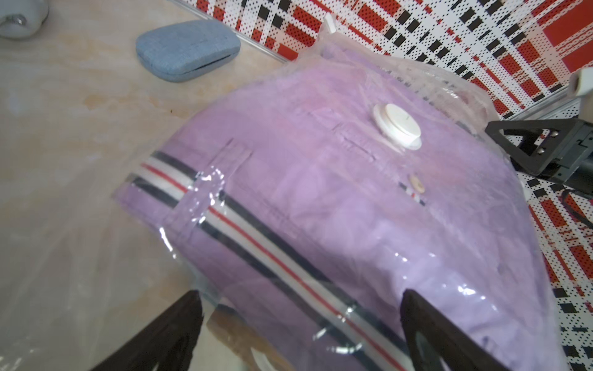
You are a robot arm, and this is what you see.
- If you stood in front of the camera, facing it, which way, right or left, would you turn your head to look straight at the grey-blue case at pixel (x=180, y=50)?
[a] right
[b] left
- [a] right
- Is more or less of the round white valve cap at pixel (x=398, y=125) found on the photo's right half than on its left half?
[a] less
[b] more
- [b] more
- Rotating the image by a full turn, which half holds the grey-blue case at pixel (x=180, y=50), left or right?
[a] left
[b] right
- [a] left
